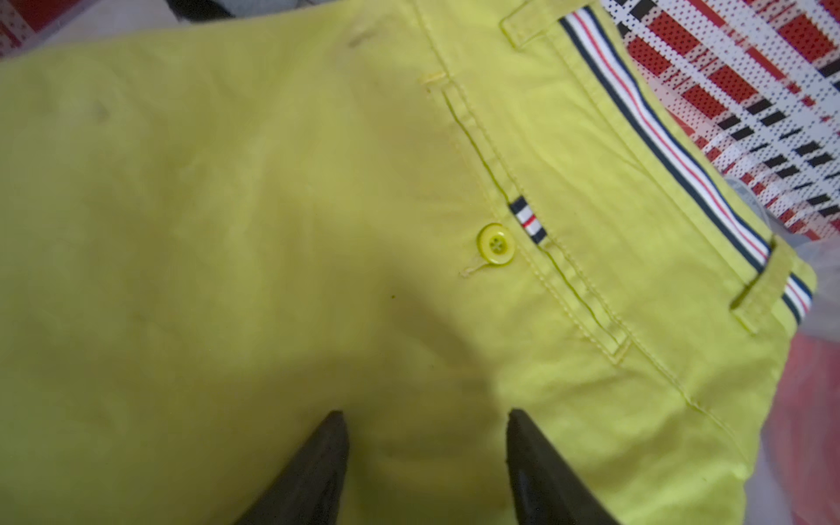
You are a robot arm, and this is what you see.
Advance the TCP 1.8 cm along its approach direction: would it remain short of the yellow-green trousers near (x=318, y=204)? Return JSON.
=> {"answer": true}
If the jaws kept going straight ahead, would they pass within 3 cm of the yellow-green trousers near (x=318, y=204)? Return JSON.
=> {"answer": false}
